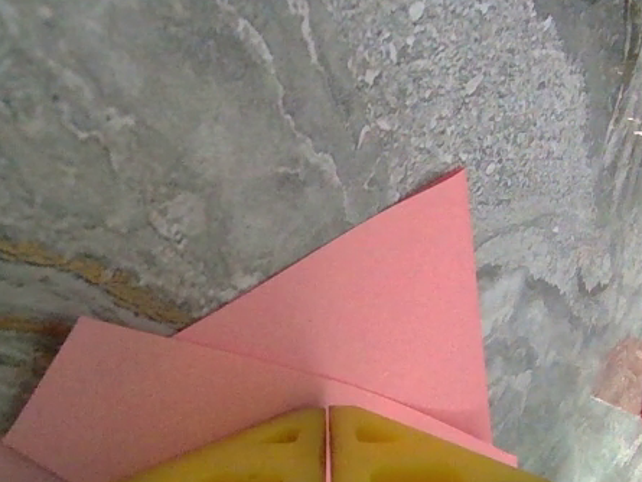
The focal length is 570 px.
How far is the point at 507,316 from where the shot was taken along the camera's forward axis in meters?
0.145

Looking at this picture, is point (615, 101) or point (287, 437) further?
point (615, 101)

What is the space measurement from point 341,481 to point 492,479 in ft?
0.058

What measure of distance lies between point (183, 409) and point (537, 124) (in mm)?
98

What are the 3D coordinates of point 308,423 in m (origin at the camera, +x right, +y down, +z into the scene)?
(-0.002, 0.026, 0.082)

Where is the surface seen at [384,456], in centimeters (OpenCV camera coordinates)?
(0.8, 2.7, 7.2)

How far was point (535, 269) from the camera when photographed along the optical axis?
0.151m

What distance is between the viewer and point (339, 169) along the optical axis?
0.270ft

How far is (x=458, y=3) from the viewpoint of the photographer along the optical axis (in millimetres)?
92

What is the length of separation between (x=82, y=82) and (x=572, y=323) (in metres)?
0.179

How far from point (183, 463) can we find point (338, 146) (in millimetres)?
47

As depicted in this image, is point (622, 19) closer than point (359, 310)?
No

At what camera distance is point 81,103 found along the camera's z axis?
53mm

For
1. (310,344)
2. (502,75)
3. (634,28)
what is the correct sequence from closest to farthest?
(310,344), (502,75), (634,28)

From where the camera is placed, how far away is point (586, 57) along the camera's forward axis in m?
0.137

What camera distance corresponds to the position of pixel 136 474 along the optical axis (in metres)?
0.069

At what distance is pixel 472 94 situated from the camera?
0.103m
